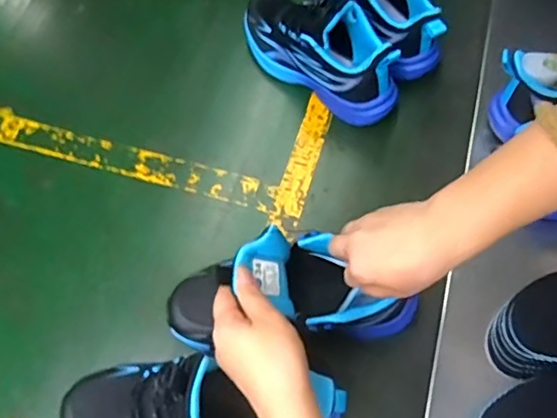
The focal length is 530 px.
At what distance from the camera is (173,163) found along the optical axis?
622 millimetres

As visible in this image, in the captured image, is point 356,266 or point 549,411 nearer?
point 356,266

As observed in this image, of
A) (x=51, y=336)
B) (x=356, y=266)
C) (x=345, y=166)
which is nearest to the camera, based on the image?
(x=356, y=266)

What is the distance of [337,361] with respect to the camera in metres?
0.512

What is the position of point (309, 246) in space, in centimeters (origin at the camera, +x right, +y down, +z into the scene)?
(2.9, 3.2, 46.7)

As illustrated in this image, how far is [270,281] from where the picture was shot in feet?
1.446

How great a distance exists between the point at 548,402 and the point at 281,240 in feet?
0.870

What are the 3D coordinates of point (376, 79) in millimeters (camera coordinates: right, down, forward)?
(110, -145, 580)

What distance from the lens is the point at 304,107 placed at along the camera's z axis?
0.647 meters

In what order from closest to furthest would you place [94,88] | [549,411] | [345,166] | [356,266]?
[356,266], [549,411], [345,166], [94,88]

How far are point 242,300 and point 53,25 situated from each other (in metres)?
0.527

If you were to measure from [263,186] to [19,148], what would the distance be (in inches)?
11.77

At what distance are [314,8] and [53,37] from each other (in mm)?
377

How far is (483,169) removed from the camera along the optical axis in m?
0.341

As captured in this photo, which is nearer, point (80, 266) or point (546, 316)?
point (546, 316)

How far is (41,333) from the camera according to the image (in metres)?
0.557

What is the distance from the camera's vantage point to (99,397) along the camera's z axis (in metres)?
0.464

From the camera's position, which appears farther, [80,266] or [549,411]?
[80,266]

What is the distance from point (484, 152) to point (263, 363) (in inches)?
15.04

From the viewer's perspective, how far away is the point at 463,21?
715mm

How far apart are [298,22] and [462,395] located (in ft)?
1.788

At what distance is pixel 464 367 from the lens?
0.744 metres

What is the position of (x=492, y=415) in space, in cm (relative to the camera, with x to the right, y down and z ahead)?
(18.0, 17.2, 44.7)
